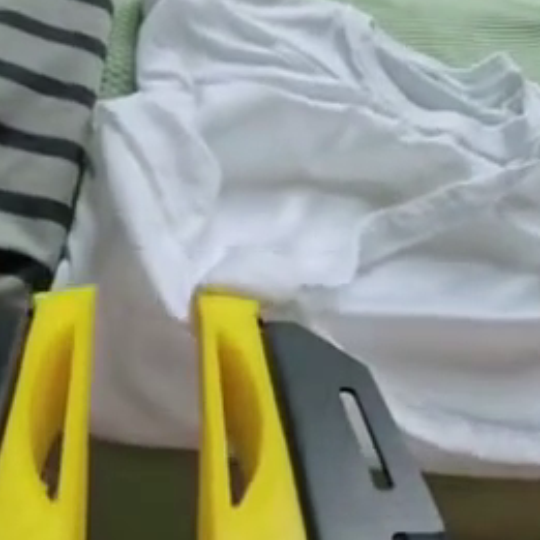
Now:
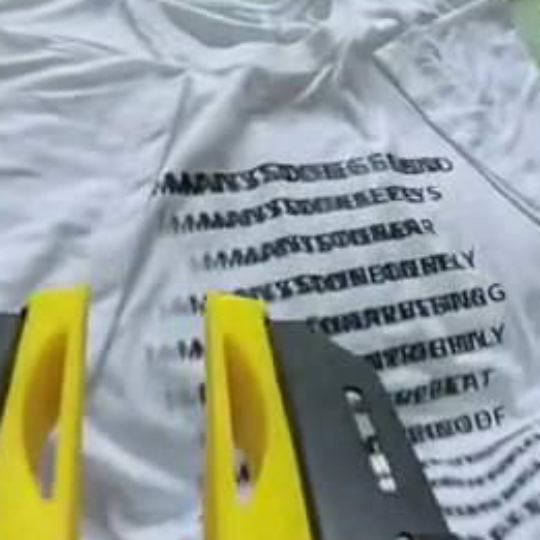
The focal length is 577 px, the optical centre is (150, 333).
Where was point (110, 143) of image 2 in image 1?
[307, 164]
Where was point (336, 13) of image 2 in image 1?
[528, 113]
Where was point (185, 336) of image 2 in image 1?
hidden
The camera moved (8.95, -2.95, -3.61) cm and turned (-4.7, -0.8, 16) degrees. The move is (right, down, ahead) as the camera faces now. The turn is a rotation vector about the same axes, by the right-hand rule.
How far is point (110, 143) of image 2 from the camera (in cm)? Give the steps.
Match in image 1: (307, 164)
Lens distortion: too large to triangulate
Estimated depth ≈ 33.5 cm
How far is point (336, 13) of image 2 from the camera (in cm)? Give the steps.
Match in image 1: (528, 113)
Lens distortion: too large to triangulate
Estimated depth ≈ 38.0 cm
